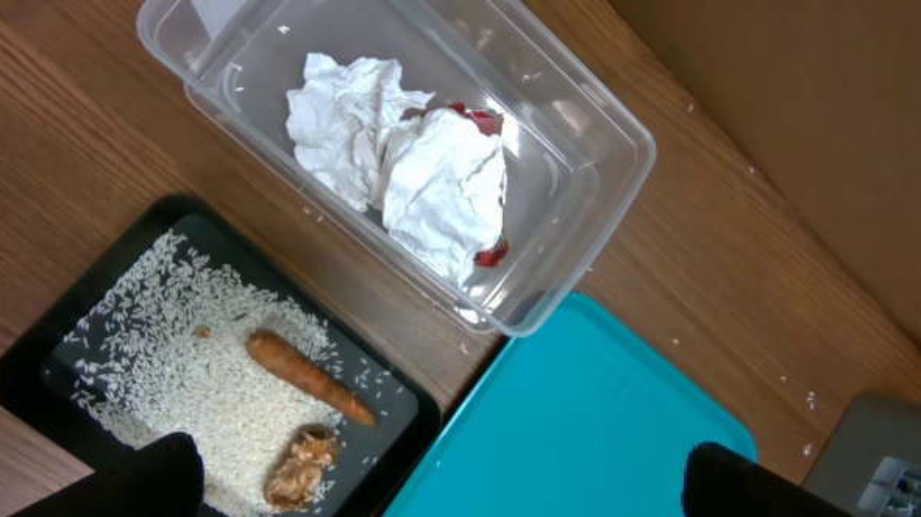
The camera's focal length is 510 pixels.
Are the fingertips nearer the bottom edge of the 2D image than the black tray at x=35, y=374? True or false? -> True.
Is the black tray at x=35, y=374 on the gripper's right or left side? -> I'm going with left.
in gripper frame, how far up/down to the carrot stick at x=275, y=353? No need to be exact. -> Move the gripper 14 cm down.
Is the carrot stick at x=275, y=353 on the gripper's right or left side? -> I'm going with left.
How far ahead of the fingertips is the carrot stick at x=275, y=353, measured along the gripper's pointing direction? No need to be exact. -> 25 cm along the approach axis.
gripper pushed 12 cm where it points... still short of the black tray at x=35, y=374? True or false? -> true
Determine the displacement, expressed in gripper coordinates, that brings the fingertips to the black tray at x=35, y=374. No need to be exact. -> Move 30 cm left, 15 cm down and 23 cm forward.
